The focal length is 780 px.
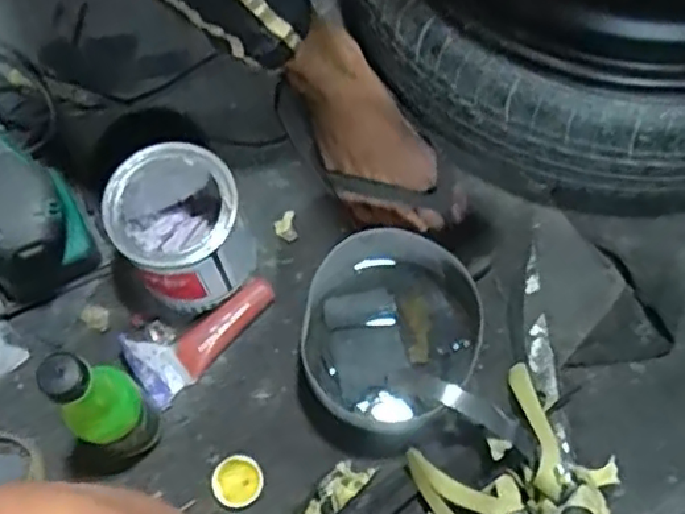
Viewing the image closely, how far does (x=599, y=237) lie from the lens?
0.73 m

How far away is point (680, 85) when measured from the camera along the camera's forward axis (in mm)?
597

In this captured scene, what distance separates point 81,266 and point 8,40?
310 millimetres

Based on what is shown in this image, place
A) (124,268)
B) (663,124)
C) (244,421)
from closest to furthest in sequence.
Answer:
(663,124)
(244,421)
(124,268)

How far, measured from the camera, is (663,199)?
28.24 inches

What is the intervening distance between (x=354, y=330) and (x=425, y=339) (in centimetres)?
6.1

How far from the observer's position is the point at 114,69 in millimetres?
810

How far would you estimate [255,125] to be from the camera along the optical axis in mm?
774

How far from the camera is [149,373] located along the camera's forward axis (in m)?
0.66

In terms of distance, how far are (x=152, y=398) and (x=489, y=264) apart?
12.62 inches

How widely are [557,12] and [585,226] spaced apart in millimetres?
224

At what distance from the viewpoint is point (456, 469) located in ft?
2.10

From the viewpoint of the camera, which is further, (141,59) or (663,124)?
(141,59)

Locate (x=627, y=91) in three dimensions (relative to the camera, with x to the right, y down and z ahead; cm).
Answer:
(21.8, -12.7, 60.2)

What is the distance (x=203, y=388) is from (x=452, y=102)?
1.078 ft

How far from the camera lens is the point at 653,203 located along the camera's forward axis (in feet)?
2.37

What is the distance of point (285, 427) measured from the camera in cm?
66.1

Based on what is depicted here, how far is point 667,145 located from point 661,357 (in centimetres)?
18.8

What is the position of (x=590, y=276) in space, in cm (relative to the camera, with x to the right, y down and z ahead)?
(22.6, 1.8, 71.4)

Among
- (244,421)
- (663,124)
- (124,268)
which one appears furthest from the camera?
(124,268)

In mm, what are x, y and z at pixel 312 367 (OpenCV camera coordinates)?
(-26, 93, 650)

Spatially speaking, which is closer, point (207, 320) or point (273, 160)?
point (207, 320)

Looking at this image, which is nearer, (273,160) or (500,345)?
(500,345)
